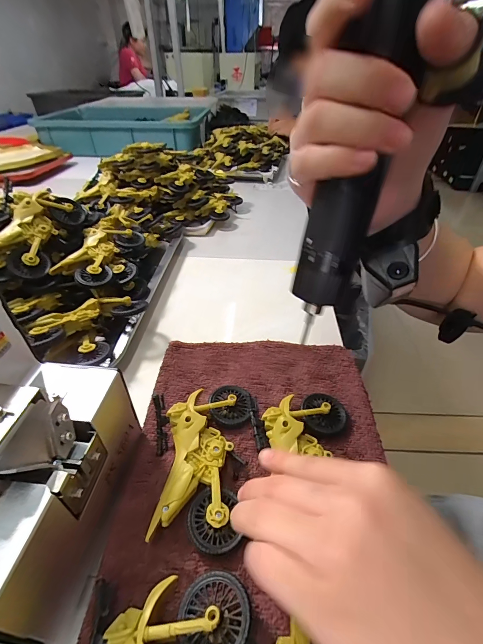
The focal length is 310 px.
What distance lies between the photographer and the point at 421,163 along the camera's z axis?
7.17 inches

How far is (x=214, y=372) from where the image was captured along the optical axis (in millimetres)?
304

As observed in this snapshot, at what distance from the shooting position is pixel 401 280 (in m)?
0.19

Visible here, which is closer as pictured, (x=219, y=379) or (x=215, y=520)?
(x=215, y=520)

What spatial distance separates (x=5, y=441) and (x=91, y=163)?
968mm

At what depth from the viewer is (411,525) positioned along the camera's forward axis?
12.5 centimetres

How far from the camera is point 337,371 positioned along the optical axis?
29.6cm

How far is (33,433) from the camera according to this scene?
15.5cm

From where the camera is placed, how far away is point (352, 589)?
0.369 feet

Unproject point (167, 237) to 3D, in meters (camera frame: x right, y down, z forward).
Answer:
(-0.116, -0.132, 0.489)

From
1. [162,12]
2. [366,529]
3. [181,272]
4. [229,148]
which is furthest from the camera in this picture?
[162,12]

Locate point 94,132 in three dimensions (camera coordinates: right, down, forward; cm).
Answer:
(-40.9, -52.9, 87.5)

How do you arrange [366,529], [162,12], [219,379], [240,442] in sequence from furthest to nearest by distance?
1. [162,12]
2. [219,379]
3. [240,442]
4. [366,529]

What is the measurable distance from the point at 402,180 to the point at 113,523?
0.27m

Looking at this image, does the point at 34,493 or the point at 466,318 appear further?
the point at 466,318

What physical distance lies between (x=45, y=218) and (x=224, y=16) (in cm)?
263.7

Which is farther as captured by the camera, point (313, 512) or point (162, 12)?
point (162, 12)

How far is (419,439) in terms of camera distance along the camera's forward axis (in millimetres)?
1052

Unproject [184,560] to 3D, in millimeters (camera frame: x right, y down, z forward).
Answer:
(-34, 143, 189)

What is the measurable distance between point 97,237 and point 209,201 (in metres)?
0.25

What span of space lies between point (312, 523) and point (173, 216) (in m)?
0.52

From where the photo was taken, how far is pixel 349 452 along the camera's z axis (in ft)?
0.79

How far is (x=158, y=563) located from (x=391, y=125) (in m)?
0.26
